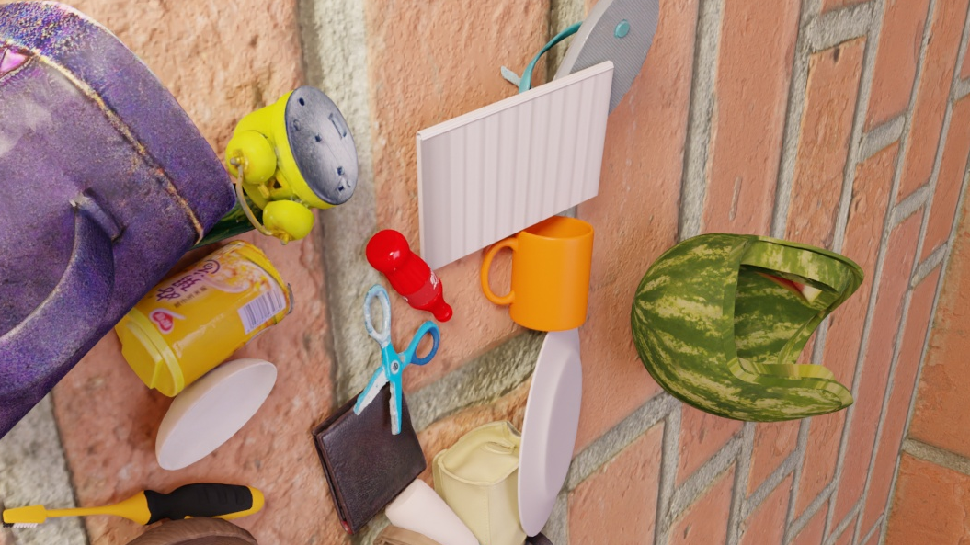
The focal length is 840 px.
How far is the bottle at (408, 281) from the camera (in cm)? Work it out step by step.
Edge pixels: (372, 236), (451, 317)
Actual size across the line of sight: about 9.9 cm
Size in pixels = sqrt((451 - 372)^2 + (317 - 236)^2) = 113 px
Depth = focal length * actual size / size in pixels = 840 * 9.9 / 113 = 73.6 cm
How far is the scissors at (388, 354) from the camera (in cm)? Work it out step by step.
Edge pixels: (437, 326), (390, 431)
Actual size across the line of sight: about 10.2 cm
Size in pixels = sqrt((437 - 390)^2 + (431 - 326)^2) = 115 px
Depth = focal length * actual size / size in pixels = 840 * 10.2 / 115 = 74.5 cm
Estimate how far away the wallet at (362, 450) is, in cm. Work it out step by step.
Edge pixels: (349, 400), (386, 507)
Actual size across the line of sight: about 10.2 cm
Size in pixels = sqrt((386 - 349)^2 + (507 - 400)^2) = 113 px
Depth = focal length * actual size / size in pixels = 840 * 10.2 / 113 = 75.8 cm
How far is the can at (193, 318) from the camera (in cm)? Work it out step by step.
Edge pixels: (129, 366), (272, 264)
Actual size across the line of sight: about 11.8 cm
Size in pixels = sqrt((272 - 129)^2 + (366 - 264)^2) = 176 px
Depth = focal length * actual size / size in pixels = 840 * 11.8 / 176 = 56.3 cm
